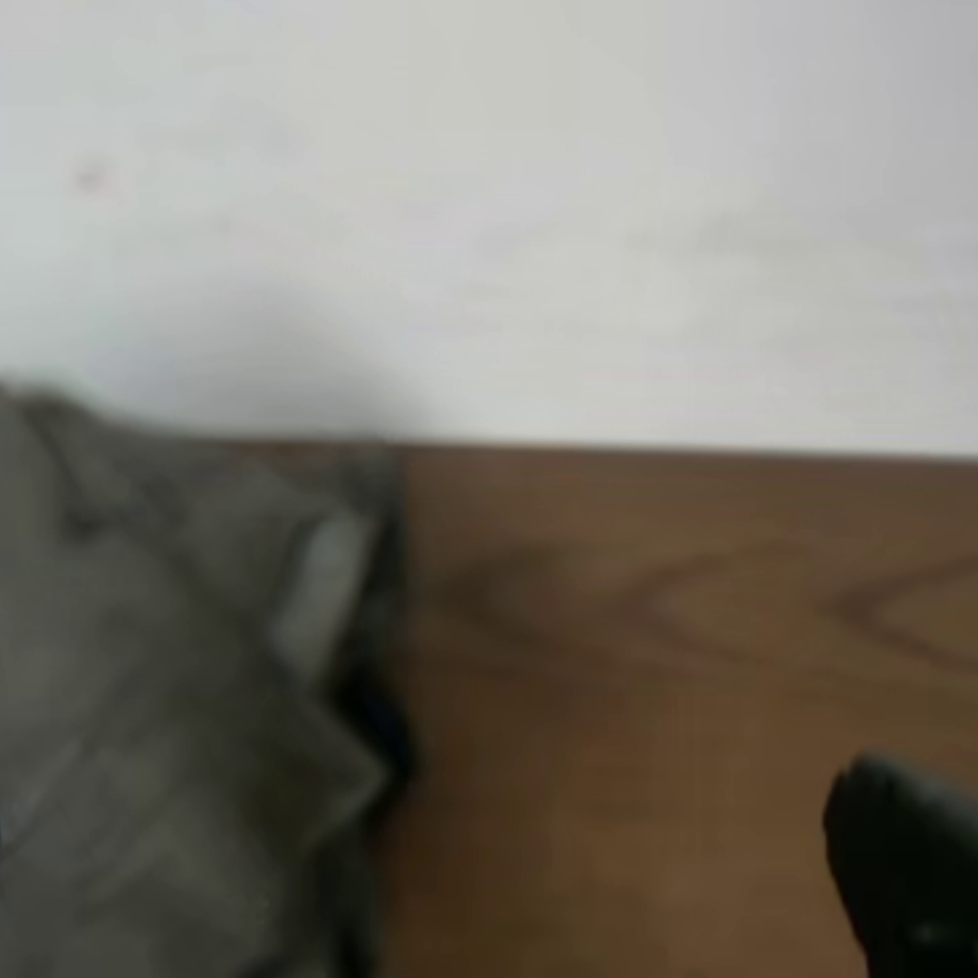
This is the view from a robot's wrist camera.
Query: Robot, how far forward along the gripper's axis is the grey cloth @ (x=4, y=683) from your fingertips?
Result: 0.202 meters
Query: how much left or right till im lined up with the grey cloth @ (x=4, y=683)
Result: 0.159 meters to the left
